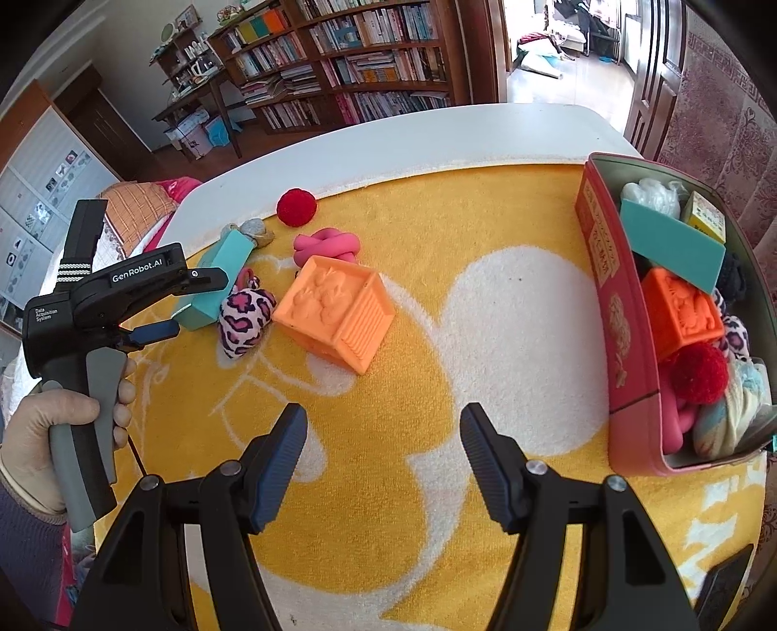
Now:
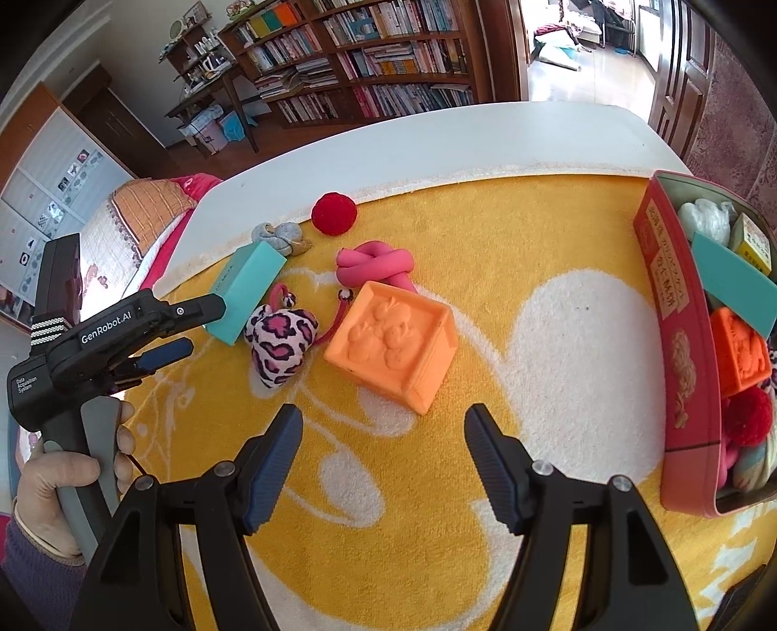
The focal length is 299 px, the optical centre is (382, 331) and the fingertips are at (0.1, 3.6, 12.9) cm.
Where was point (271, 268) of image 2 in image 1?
[240, 254]
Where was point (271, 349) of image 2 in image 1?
[233, 322]
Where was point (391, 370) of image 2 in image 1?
[325, 325]
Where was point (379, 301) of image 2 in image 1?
[320, 271]
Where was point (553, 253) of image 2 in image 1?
[490, 233]
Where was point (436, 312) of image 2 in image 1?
[365, 276]
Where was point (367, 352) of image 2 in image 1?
[307, 311]
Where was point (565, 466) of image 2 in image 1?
[499, 423]
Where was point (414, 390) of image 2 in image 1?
[346, 344]
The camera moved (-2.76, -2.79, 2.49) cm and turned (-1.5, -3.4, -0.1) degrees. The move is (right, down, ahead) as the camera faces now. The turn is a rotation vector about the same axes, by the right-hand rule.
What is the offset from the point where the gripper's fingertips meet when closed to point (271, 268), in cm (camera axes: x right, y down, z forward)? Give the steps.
Match in image 1: (240, 254)
Lens distortion: too large to triangulate
Depth by eye ≈ 23.1 cm
Right of the camera ≈ -9.2 cm
Down from the camera ≈ -5.2 cm
From the fingertips = (right, down, depth) - fingertips = (-9.2, -5.2, 23.1) - (0.1, 3.6, 12.9) = (-9.3, -8.8, 10.2) cm
Is that point where the fingertips would close? no
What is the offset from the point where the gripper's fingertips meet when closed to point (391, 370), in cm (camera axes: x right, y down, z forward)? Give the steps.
Match in image 1: (325, 325)
Lens distortion: small
With the camera's turn undone = (325, 325) rotated by (1.5, 3.4, 0.1) degrees = (343, 317)
Parallax in y = 317 - 370 = -53 px
Pixels from centre = 317 - 331 = -14 px
Depth = (focal length × move down - pixels from centre × move ahead) / parallax = (299 × (-2.79) - (-14) × 2.49) / (-53) = (-834.21 - (-34.86)) / (-53) = -799.35 / (-53) = 15.1 cm
Right of the camera = (x - centre x) × depth / focal length = (391 - 382) × 15.1 / 299 = 0.5 cm
Down from the camera = (y - centre y) × depth / focal length = (370 - 331) × 15.1 / 299 = 2.0 cm
From the fingertips = (right, down, depth) - fingertips = (0.5, 2.0, 15.1) - (0.1, 3.6, 12.9) = (0.4, -1.6, 2.2) cm
Is that point where the fingertips would close? no
